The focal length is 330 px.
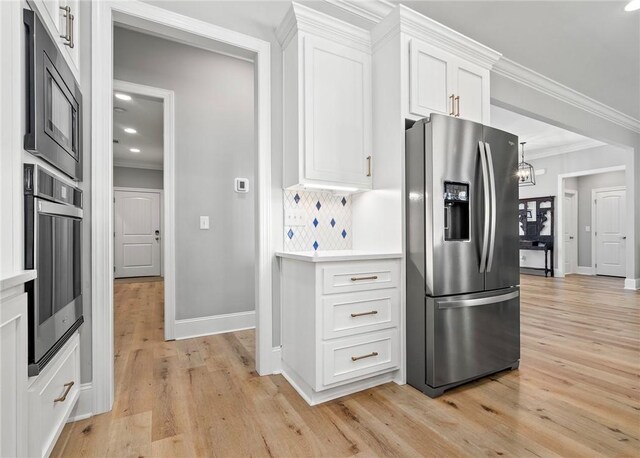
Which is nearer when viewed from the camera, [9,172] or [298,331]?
[9,172]

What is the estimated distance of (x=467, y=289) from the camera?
206 centimetres

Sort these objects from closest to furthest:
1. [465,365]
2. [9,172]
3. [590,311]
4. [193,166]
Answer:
1. [9,172]
2. [465,365]
3. [193,166]
4. [590,311]

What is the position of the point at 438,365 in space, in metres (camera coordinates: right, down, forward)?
(0.70, 0.81, 1.93)

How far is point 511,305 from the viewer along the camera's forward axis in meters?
2.28

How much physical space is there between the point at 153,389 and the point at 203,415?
0.51 metres

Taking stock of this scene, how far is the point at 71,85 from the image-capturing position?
1537 millimetres

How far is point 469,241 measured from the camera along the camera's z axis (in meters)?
2.08

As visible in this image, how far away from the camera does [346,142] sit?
2283 millimetres

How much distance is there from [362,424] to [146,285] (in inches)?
232

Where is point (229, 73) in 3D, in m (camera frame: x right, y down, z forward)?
(-0.94, -1.62, 3.40)

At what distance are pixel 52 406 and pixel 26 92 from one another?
1.16 metres

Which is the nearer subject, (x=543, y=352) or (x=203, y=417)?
(x=203, y=417)

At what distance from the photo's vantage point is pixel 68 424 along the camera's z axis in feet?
5.43

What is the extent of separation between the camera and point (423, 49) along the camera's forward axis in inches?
86.1

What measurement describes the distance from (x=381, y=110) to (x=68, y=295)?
211 cm

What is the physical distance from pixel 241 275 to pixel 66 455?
2051 millimetres

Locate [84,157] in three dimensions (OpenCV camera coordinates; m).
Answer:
(-1.25, -0.38, 1.74)

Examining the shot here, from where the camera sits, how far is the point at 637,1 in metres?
2.58

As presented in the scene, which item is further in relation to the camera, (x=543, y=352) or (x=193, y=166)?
(x=193, y=166)

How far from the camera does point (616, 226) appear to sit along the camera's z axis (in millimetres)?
7332

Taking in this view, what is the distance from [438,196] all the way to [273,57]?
4.98 feet

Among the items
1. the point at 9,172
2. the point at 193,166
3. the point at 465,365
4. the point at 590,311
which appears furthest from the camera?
the point at 590,311
